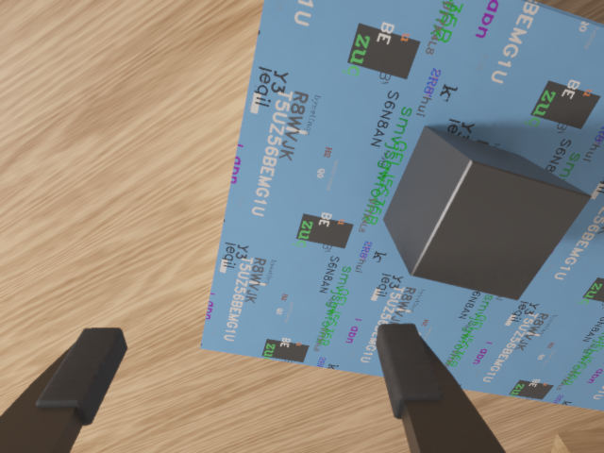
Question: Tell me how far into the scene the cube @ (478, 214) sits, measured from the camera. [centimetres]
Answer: approximately 10.6 centimetres

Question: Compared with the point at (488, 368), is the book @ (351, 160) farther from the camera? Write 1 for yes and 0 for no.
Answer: 0

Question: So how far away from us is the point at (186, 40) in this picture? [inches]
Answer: approximately 5.3 inches

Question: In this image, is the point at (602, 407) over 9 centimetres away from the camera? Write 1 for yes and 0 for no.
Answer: 1

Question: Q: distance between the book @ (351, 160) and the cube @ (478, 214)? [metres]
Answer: approximately 0.048 metres

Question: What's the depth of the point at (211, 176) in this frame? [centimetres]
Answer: approximately 15.9 centimetres

